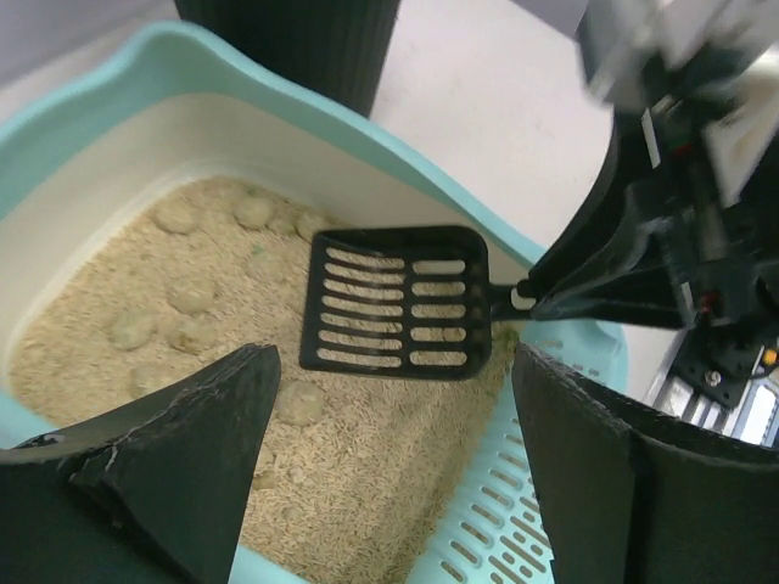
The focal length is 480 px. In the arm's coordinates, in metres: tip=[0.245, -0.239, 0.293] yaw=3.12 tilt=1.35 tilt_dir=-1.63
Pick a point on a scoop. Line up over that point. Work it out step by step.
Scoop: at (404, 304)
Spot straight below the gripper: (339, 463)
Error right in the picture ≈ 0.030 m
Error up in the picture ≈ 0.086 m
Picture right, in the arm's axes = (cos(yaw), sin(yaw)) = (cos(3.12), sin(3.12)) = (-1.000, 0.022)
Picture up, in the arm's axes = (-sin(yaw), cos(yaw)) = (-0.022, -1.000)
Move = error right × picture right + error up × picture up = 0.030 × (-1.000, 0.022) + 0.086 × (-0.022, -1.000) = (-0.032, -0.085) m
New position = tip + move = (0.245, -0.239) + (-0.032, -0.085) = (0.213, -0.324) m
Distance to move = √((-0.032)² + (-0.085)²) = 0.091 m
Lined up before moving (within 0.02 m)? 0.091 ≥ 0.02, so no
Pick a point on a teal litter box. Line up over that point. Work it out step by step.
Teal litter box: at (179, 110)
Spot straight below the gripper: (339, 463)
Error right in the picture ≈ -0.157 m
Error up in the picture ≈ 0.267 m
Picture right, in the arm's axes = (cos(yaw), sin(yaw)) = (cos(3.12), sin(3.12)) = (-1.000, 0.022)
Picture up, in the arm's axes = (-sin(yaw), cos(yaw)) = (-0.022, -1.000)
Move = error right × picture right + error up × picture up = -0.157 × (-1.000, 0.022) + 0.267 × (-0.022, -1.000) = (0.151, -0.270) m
New position = tip + move = (0.245, -0.239) + (0.151, -0.270) = (0.396, -0.509) m
Distance to move = √(0.151² + (-0.270)²) = 0.309 m
Lined up before moving (within 0.02 m)? 0.309 ≥ 0.02, so no
